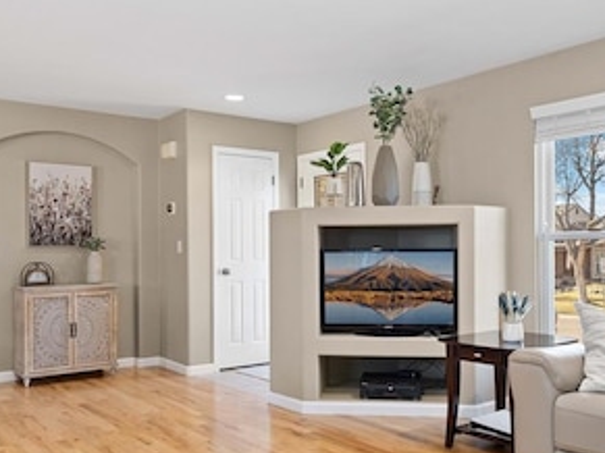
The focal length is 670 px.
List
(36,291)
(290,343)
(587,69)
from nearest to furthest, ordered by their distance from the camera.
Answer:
(587,69)
(290,343)
(36,291)

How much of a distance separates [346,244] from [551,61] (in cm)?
184

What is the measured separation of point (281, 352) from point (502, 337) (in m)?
1.71

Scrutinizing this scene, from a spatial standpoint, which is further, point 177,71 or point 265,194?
point 265,194

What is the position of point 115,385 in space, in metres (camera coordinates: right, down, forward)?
(-1.53, 1.31, 5.56)

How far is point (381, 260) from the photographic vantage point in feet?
15.2

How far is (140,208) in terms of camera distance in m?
6.54

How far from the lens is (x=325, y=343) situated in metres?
4.58

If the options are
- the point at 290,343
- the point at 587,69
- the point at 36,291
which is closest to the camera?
the point at 587,69

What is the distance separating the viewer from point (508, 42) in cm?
404

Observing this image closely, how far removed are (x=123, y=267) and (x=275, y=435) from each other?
301cm

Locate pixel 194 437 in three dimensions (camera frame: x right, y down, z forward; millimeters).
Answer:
(-634, 1253, 3974)

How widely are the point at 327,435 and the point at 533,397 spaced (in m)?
1.39

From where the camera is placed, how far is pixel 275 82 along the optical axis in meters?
5.02

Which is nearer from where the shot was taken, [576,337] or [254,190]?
[576,337]

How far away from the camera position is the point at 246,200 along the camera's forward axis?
6352 mm

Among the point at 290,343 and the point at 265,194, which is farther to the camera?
the point at 265,194

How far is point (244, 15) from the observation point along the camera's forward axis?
3.66 m

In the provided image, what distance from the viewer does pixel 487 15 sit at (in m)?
3.59

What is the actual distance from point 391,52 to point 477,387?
2.25 meters

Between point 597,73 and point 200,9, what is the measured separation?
7.68 feet

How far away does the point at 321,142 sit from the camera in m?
6.26

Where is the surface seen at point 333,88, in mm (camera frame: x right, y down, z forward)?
(249, -1057, 5191)
